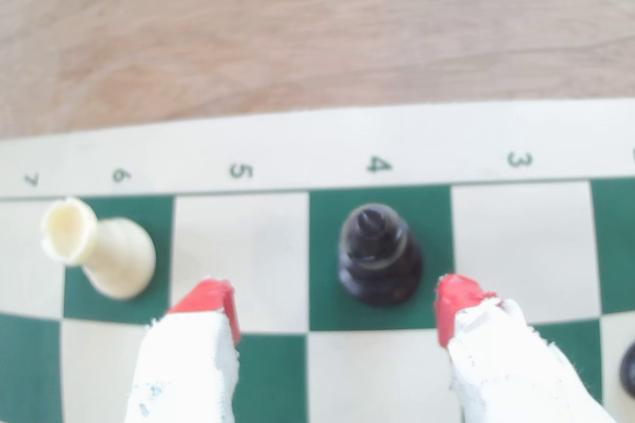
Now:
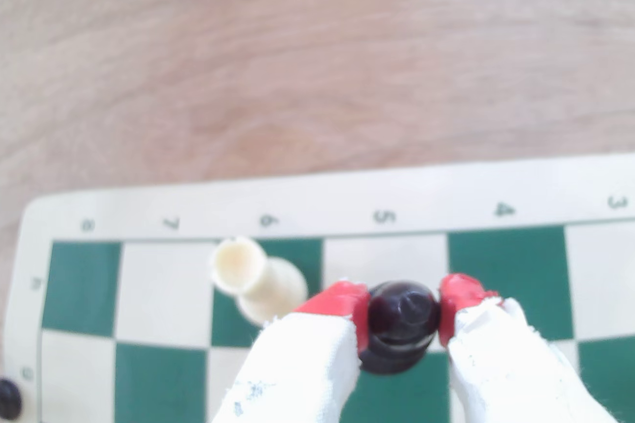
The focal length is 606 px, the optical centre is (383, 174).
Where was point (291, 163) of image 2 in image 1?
[149, 109]
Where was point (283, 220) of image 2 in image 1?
[136, 175]
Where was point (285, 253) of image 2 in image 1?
[134, 213]
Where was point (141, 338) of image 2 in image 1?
[3, 306]
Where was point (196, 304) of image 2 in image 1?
[50, 271]
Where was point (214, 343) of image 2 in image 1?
[66, 315]
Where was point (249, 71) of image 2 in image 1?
[119, 8]
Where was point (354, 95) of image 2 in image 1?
[221, 30]
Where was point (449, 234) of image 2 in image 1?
[311, 193]
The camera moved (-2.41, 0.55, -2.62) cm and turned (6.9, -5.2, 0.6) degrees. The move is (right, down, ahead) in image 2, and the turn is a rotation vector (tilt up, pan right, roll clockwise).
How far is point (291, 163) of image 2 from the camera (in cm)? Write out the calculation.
Match in image 1: (149, 109)
Lens distortion: too large to triangulate
Estimated depth ≈ 20.1 cm
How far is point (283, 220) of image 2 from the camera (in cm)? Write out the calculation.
Match in image 1: (136, 175)
Lens distortion: too large to triangulate
Estimated depth ≈ 19.2 cm
